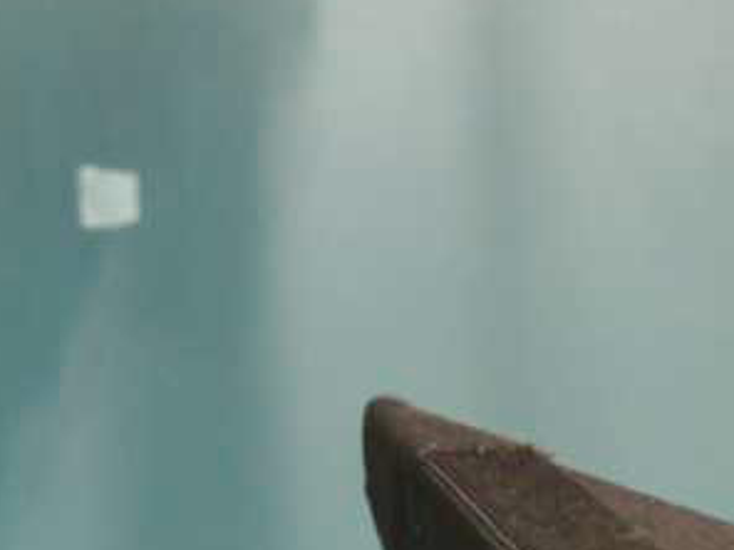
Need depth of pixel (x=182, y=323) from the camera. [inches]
11.3 in
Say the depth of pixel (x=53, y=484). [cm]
27.3 cm
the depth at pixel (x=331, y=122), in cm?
30.3 cm
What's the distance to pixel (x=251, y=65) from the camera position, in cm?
30.4 cm
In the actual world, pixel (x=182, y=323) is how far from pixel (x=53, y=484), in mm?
38 mm
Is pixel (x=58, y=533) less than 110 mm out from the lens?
no
